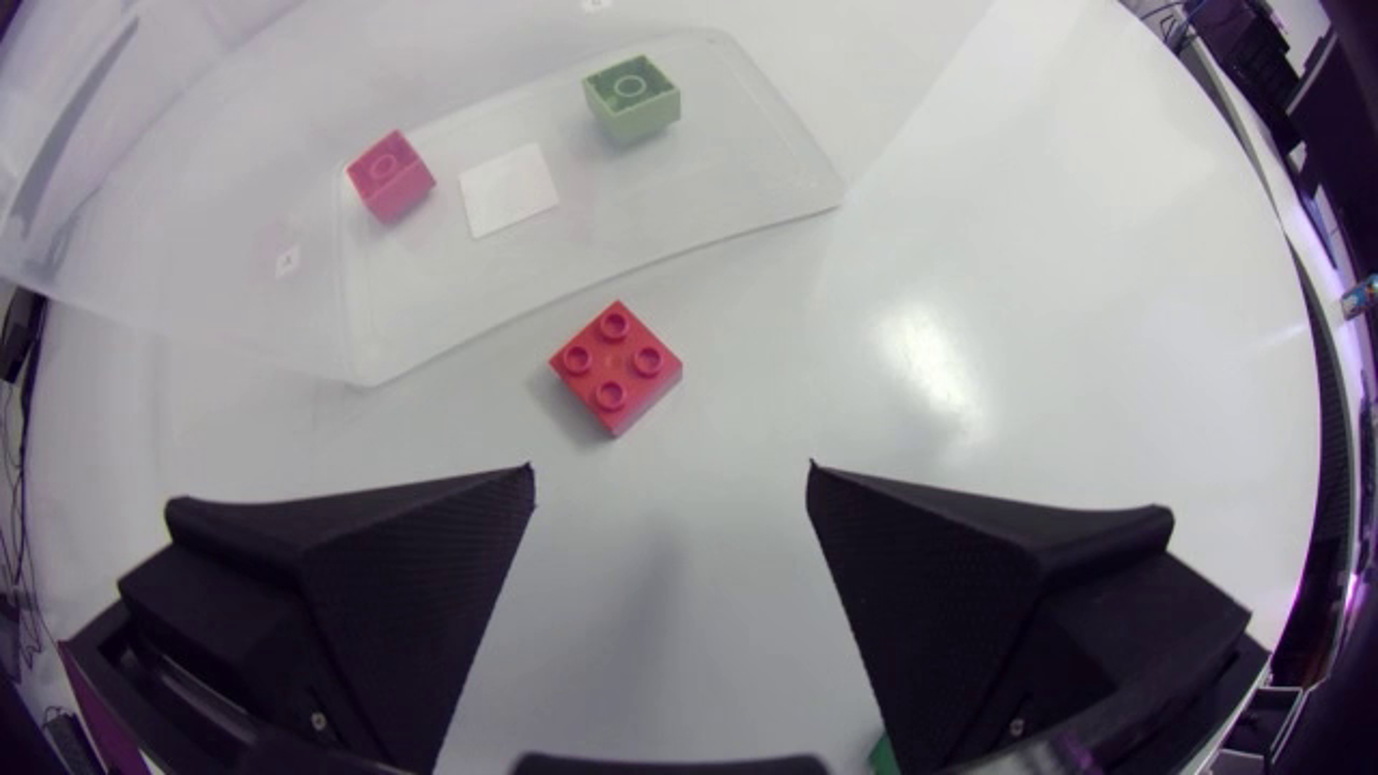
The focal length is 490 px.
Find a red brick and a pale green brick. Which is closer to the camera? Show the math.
Red brick: pixel (619, 369), depth ≈ 15.6 cm
Pale green brick: pixel (631, 97), depth ≈ 18.7 cm
Comparison: 15.6 < 18.7
Closer: red brick
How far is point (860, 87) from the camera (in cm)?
21.9
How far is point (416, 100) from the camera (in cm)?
22.5
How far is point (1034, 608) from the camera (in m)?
0.042
